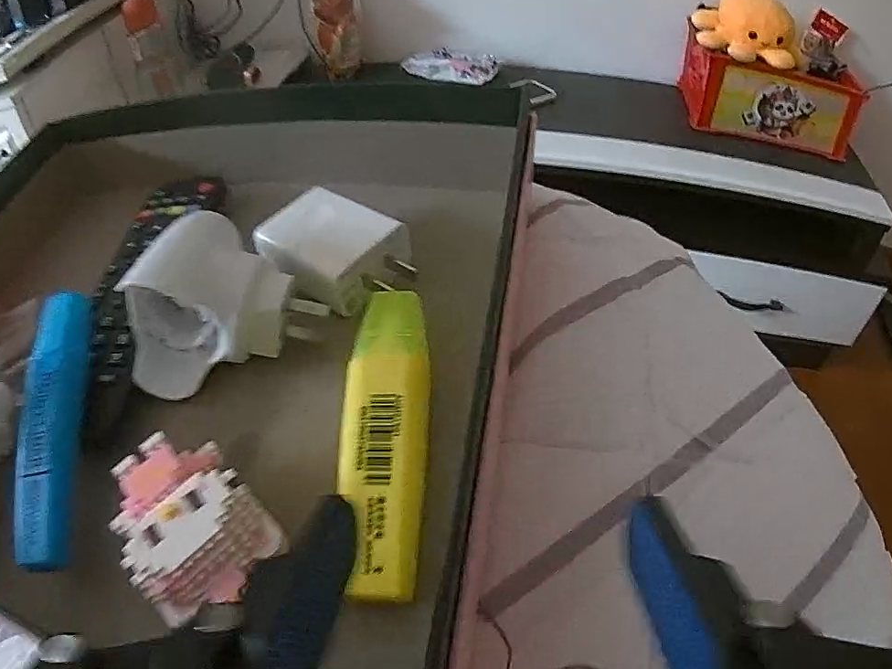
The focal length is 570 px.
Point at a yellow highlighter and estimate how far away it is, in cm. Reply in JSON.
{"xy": [382, 436], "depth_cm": 15.9}
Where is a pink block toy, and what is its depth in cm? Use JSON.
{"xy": [188, 532], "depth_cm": 12.6}
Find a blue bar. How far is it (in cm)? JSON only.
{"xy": [47, 427], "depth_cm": 14.2}
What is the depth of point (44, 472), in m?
0.135
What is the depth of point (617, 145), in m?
0.853
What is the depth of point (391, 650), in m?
0.135
